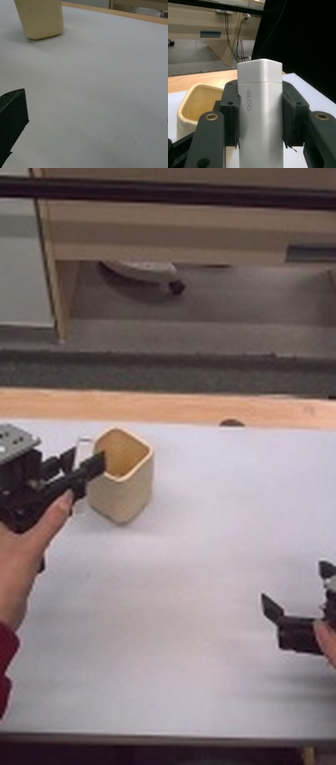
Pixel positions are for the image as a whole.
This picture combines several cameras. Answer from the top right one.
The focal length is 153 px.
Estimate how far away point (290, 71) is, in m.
1.53
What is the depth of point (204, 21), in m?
1.34
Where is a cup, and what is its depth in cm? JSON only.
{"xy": [198, 105], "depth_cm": 24.4}
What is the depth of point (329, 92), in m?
1.23
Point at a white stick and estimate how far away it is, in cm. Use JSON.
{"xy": [260, 105], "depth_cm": 8.3}
